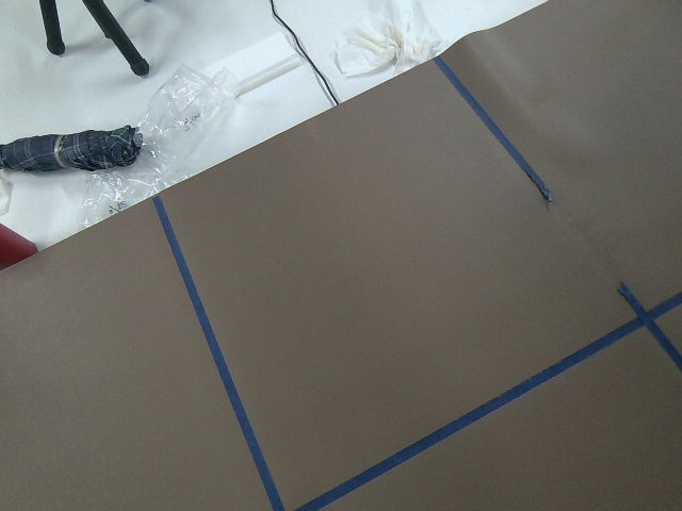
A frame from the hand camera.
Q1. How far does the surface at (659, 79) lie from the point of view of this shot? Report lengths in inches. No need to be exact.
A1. 23

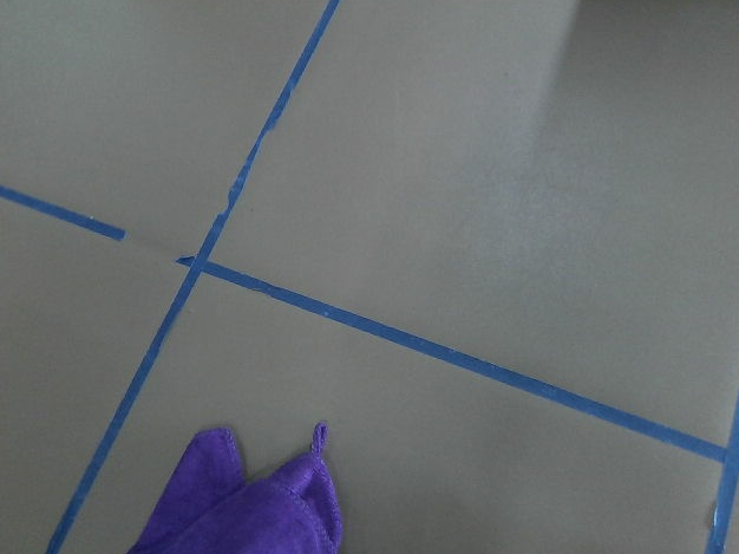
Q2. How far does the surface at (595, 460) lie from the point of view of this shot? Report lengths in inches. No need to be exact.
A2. 14

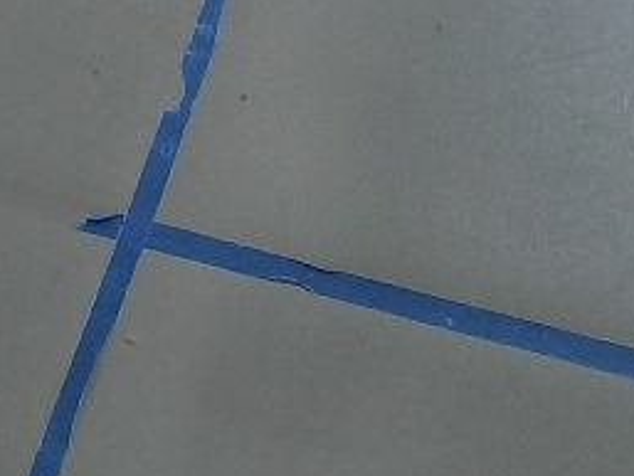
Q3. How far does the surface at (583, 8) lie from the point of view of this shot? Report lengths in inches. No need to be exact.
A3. 16

